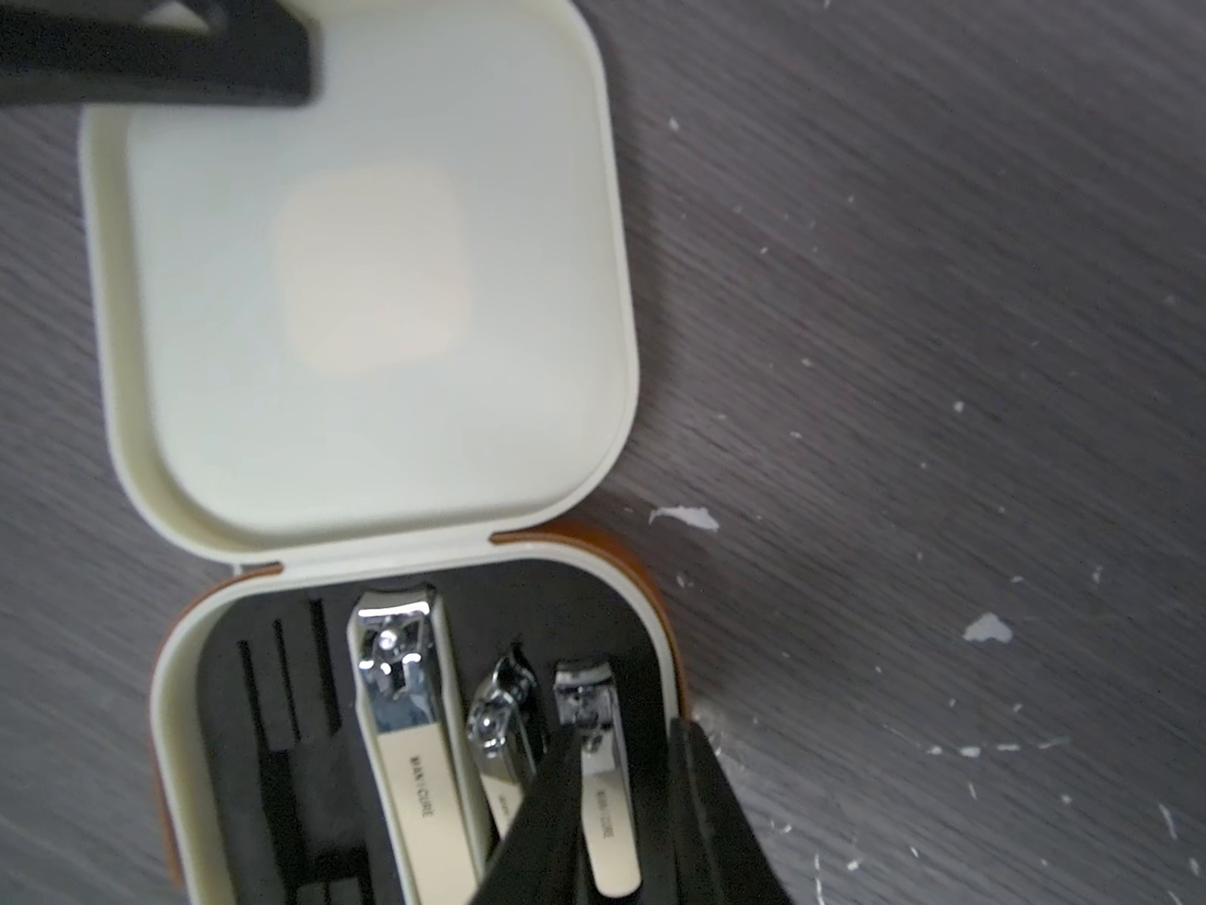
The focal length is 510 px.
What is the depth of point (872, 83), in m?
0.11
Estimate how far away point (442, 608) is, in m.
0.10
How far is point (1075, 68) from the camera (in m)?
0.11
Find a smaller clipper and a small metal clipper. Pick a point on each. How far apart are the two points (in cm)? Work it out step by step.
Smaller clipper: at (586, 692), depth ≈ 10.2 cm
Small metal clipper: at (395, 636), depth ≈ 10.0 cm
Difference across the image ≈ 3.9 cm
Depth difference = 10.2 - 10.0 = 0.2 cm
Total distance = √(difference across the image² + depth difference²) = √(3.9² + 0.2²) = 3.9 cm
